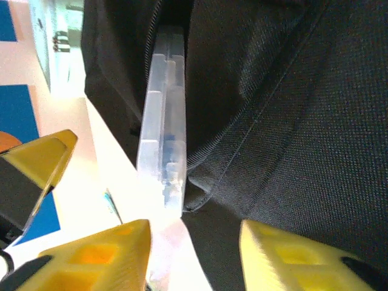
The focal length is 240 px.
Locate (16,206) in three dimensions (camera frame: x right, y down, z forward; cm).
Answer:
(-12.8, 4.4, 17.2)

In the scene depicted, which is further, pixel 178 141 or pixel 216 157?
pixel 216 157

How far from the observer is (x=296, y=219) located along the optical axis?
4.48 inches

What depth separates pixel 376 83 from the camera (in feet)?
0.250

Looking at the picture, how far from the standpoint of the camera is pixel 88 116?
2.276 ft

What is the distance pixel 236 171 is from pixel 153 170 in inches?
2.45

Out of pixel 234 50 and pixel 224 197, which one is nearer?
pixel 234 50

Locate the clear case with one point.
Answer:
(162, 139)

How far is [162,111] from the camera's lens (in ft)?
0.363

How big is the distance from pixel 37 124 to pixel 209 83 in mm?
658

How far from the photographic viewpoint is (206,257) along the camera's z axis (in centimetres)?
20.8

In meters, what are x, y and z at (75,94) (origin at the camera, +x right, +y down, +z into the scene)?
(-0.269, -0.117, 0.546)

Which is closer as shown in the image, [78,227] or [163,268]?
[163,268]

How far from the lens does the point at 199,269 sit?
314mm

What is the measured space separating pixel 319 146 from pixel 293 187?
24mm

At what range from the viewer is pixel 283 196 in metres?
0.117

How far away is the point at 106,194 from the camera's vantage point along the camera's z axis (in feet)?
2.114

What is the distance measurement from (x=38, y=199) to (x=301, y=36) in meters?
0.198
